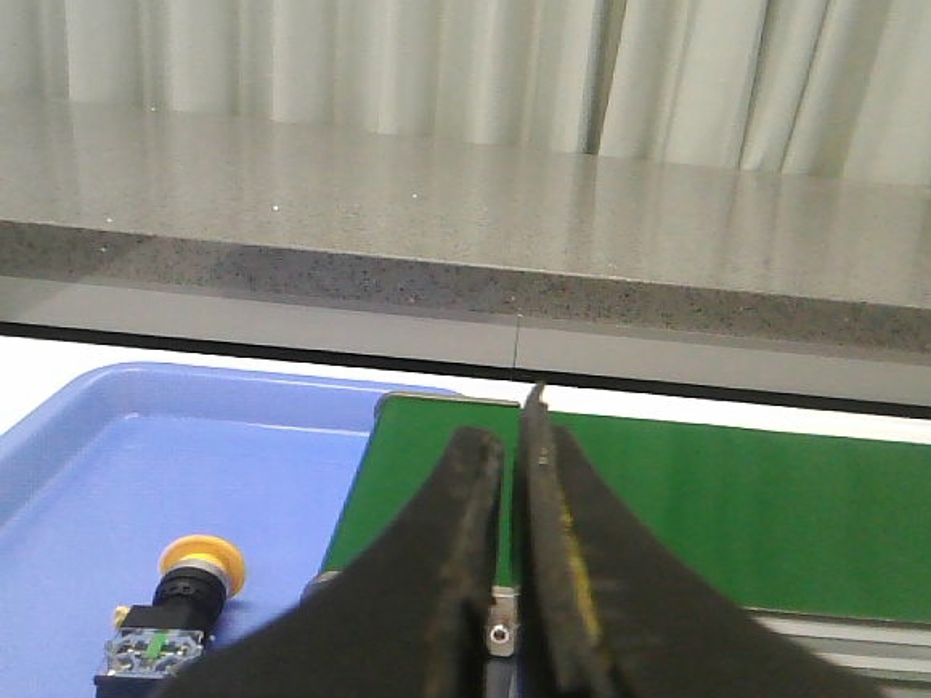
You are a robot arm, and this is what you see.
Question: To center the gripper on the blue tray seen at (145, 445), go left or right?
Answer: Left.

Question: Looking at the gripper, is the green conveyor belt seen at (771, 509) off to its left or its right?
Answer: Right.

Question: What is the forward (approach-axis) distance from the jaw tips to the blue tray seen at (145, 445)?
Answer: 33.7 centimeters.

Question: Measured only along the gripper's pointing direction, how far away from the fingertips is the green conveyor belt seen at (771, 509)?
Answer: 21.3 centimeters.

